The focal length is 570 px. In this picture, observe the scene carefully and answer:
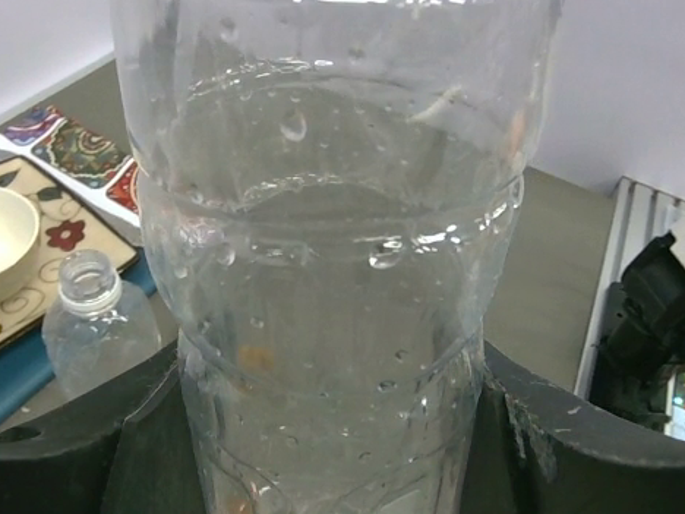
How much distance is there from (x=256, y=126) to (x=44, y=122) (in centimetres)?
70.3

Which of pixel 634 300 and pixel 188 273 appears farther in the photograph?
pixel 634 300

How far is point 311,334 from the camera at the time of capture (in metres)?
0.091

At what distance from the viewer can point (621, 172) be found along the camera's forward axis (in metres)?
0.782

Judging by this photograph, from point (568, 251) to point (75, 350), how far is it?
0.550 m

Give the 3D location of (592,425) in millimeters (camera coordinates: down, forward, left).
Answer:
(23, 78, -34)

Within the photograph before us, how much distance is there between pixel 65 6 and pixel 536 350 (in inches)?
28.11

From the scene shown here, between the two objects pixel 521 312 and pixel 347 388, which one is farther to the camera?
pixel 521 312

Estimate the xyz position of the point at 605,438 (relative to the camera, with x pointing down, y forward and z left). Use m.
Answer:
(0.023, 0.073, -0.033)

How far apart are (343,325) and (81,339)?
26.4 centimetres

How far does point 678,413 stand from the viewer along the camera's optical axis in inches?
21.41

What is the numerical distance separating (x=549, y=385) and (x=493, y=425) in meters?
0.012

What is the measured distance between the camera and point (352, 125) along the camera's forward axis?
81 mm

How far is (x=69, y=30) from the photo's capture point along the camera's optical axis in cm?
75.4

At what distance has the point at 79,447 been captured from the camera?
6.4 cm

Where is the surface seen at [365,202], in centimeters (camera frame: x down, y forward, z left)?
(-0.8, 8.5, -0.3)

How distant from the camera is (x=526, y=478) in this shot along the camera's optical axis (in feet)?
0.269

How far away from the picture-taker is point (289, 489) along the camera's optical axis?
105 mm

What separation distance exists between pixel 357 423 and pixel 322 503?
19mm

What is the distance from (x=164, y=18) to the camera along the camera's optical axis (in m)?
0.076

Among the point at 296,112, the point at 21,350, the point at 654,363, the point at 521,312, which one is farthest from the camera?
the point at 521,312

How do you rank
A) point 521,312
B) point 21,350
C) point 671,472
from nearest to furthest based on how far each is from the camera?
1. point 671,472
2. point 21,350
3. point 521,312
